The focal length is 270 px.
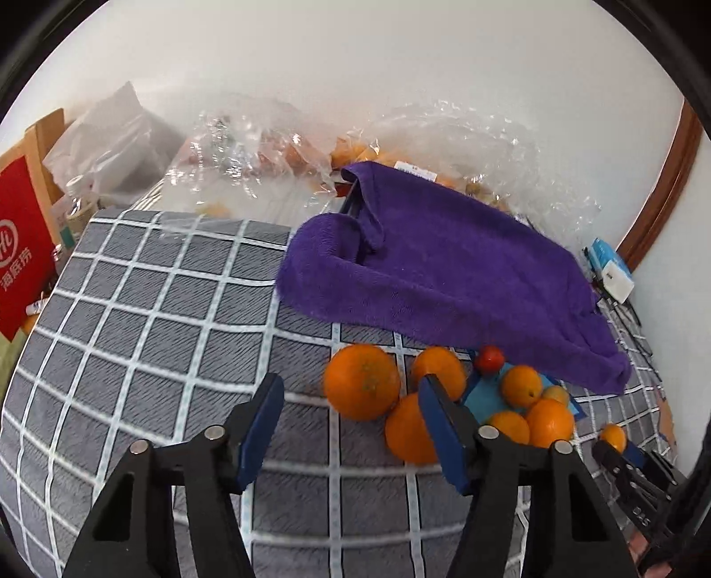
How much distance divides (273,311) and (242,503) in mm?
115

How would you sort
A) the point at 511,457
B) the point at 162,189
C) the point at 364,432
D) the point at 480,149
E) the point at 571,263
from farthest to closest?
1. the point at 480,149
2. the point at 571,263
3. the point at 162,189
4. the point at 364,432
5. the point at 511,457

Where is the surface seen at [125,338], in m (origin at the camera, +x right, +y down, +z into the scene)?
(-0.143, 0.019, 0.129)

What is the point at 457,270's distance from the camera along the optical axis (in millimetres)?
240

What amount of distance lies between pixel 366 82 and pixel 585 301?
1.407 ft

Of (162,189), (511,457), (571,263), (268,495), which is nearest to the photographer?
(511,457)

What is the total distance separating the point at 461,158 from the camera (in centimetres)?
34.1

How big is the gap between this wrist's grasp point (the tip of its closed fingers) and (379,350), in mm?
22

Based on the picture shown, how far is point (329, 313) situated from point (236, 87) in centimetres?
42.6

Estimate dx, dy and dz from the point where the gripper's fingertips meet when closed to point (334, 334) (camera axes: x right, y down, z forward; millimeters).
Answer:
(-10, -19, 41)

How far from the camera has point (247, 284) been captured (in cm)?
18.0

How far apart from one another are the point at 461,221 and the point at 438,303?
192 millimetres

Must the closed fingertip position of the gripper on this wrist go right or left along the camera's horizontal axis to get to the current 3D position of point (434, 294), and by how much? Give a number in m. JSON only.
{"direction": "right", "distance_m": 0.051}

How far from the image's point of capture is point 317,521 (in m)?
0.099

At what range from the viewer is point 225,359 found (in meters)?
0.143

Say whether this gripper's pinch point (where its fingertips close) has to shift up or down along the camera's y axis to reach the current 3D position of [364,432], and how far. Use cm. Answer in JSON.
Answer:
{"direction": "down", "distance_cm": 3.2}

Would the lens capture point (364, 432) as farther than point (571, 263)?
No

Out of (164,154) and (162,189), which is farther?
(164,154)

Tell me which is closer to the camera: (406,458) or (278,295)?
(406,458)

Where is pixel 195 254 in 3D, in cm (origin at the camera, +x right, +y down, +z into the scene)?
(-11.8, -4.1, 18.1)

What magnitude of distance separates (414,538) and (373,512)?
0.027 meters

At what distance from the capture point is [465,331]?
17.1cm

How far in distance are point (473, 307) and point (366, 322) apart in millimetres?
70

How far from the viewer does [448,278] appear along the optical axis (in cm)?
22.7

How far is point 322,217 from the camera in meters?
0.175

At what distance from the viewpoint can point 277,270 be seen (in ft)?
0.626

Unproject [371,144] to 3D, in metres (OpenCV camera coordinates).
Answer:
(0.028, -0.221, 0.321)
